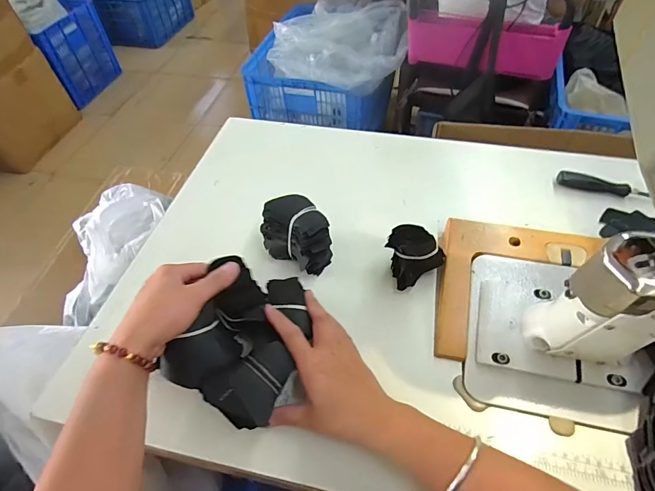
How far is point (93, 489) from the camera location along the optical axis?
30.9 centimetres

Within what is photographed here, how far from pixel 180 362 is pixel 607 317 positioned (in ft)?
1.27

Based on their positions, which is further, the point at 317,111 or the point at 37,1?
the point at 37,1

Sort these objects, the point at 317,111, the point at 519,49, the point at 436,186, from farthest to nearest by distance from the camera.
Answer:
the point at 317,111 → the point at 519,49 → the point at 436,186

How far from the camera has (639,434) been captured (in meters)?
0.37

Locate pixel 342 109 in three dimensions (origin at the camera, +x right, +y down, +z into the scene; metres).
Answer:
(0.046, -0.430, 1.261)

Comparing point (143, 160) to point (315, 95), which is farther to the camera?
point (143, 160)

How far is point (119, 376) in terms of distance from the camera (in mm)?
347

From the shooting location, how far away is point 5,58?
70.61 inches

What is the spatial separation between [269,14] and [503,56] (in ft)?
3.61

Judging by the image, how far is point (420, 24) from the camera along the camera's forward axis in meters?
1.16

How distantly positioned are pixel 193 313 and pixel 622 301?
366 millimetres

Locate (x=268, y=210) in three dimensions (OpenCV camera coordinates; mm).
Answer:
(-73, -44, 497)

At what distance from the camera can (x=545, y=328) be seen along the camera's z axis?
0.41 m

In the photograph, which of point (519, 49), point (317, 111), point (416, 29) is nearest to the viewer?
point (519, 49)

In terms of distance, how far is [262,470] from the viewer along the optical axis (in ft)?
1.23

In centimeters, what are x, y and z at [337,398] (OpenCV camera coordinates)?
(0.9, 13.8, 35.5)

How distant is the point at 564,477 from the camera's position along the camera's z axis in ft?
1.18

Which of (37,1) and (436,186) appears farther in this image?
(37,1)

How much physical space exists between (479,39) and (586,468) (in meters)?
1.07

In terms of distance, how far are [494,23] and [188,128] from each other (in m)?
1.69

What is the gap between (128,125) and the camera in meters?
2.11

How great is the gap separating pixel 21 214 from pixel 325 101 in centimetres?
125.4
